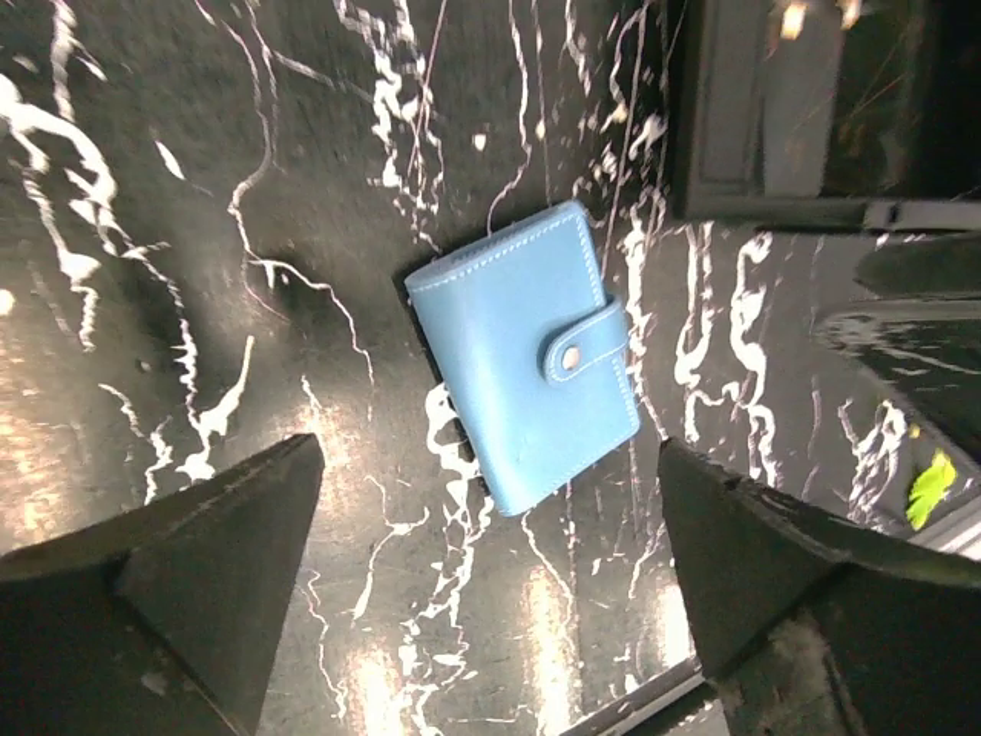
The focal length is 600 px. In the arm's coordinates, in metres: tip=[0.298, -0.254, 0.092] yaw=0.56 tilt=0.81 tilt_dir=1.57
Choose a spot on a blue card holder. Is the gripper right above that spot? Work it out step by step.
Blue card holder: pixel (523, 325)
Where the gripper would land: (378, 386)
Gap right in the image ≈ 0.051 m
Gap up in the image ≈ 0.021 m
Image right, in the arm's axes = (cos(yaw), sin(yaw)) = (cos(0.56), sin(0.56)) = (0.847, 0.531)
Image up, in the arm's axes = (-sin(yaw), cos(yaw)) = (-0.531, 0.847)
Move = gap right × image right + gap up × image up = 0.051 × (0.847, 0.531) + 0.021 × (-0.531, 0.847) = (0.032, 0.045) m
Target = tip + move = (0.298, -0.254) + (0.032, 0.045) = (0.330, -0.209) m
Distance to move = √(0.032² + 0.045²) = 0.055 m
Lined up (within 0.02 m)? 0.055 ≥ 0.02, so no
